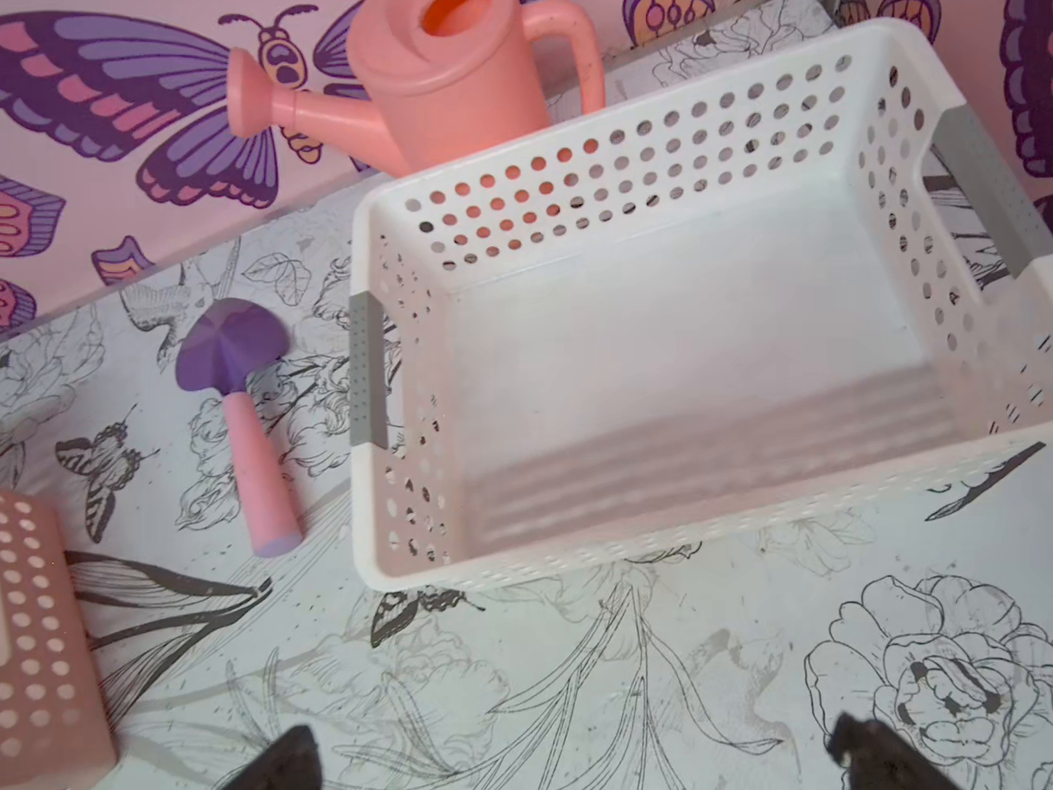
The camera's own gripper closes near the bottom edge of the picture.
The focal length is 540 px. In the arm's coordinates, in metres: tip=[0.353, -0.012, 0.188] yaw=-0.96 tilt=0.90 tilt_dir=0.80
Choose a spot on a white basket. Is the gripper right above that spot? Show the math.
White basket: pixel (678, 347)
Spot straight below the gripper: (671, 723)
Error right in the picture ≈ 0.016 m
Error up in the picture ≈ 0.184 m
Picture right, in the arm's axes = (cos(yaw), sin(yaw)) = (cos(-0.96), sin(-0.96)) = (0.574, -0.819)
Picture up, in the arm's axes = (-sin(yaw), cos(yaw)) = (0.819, 0.574)
Move = error right * picture right + error up * picture up = 0.016 * (0.574, -0.819) + 0.184 * (0.819, 0.574) = (0.160, 0.093) m
Goal = tip + move = (0.353, -0.012) + (0.160, 0.093) = (0.513, 0.081) m
Distance to move = sqrt(0.160^2 + 0.093^2) = 0.185 m
Lined up (within 0.02 m)? 0.185 >= 0.02, so no
